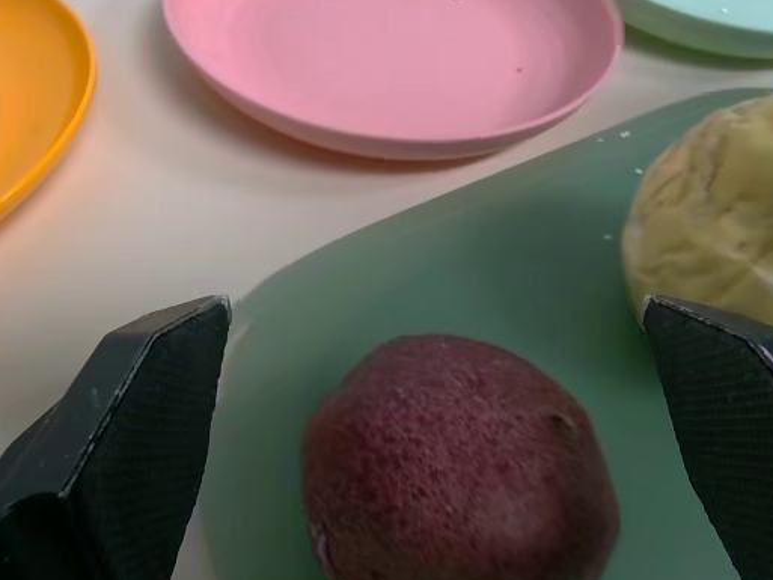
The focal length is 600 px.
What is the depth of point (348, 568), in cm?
10.1
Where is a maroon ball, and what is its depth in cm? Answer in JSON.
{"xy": [460, 481], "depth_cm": 9.6}
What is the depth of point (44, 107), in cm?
22.1
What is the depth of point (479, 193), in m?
0.22
